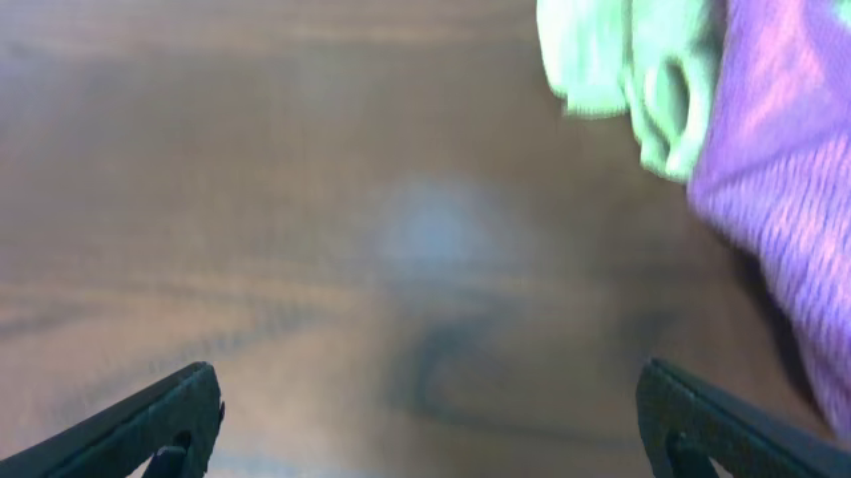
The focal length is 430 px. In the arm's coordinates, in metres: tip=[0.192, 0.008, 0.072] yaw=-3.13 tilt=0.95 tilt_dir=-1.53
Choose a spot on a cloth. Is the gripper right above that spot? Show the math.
Cloth: pixel (785, 199)
Where the gripper would land: (431, 433)
Offset right in the picture ~ 0.143 m
Offset up in the picture ~ 0.081 m
Picture right, in the arm's axes = (cos(yaw), sin(yaw)) = (cos(-3.13), sin(-3.13)) = (-1.000, -0.012)
Picture up, in the arm's axes = (-sin(yaw), cos(yaw)) = (0.012, -1.000)
Move = offset right * picture right + offset up * picture up = 0.143 * (-1.000, -0.012) + 0.081 * (0.012, -1.000) = (-0.142, -0.083) m
Target = tip + move = (0.192, 0.008) + (-0.142, -0.083) = (0.050, -0.075) m
Length of the move = sqrt((-0.142)**2 + (-0.083)**2) = 0.164 m
Lined up (within 0.02 m)? 0.164 >= 0.02, so no
